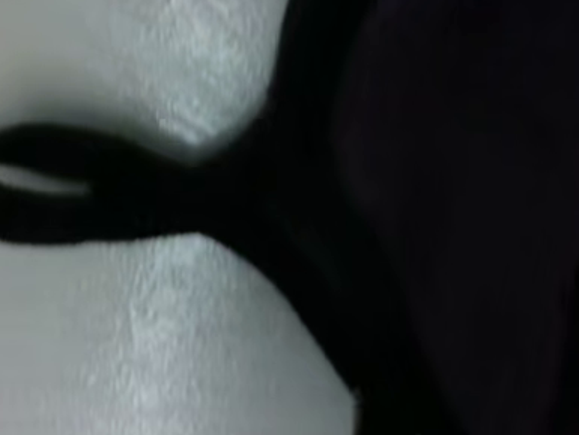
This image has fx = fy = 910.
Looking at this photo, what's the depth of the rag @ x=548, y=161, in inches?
About 6.4 inches.
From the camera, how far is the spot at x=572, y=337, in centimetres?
The camera is 17.3 centimetres from the spot at x=572, y=337.
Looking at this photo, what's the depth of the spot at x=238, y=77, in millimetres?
It's roughly 169 millimetres from the lens.
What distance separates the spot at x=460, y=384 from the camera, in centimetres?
It's about 17.3 centimetres away.
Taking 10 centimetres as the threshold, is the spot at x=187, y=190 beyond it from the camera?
Yes
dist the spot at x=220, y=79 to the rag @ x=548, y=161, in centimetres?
Straight line: 6.1 centimetres.
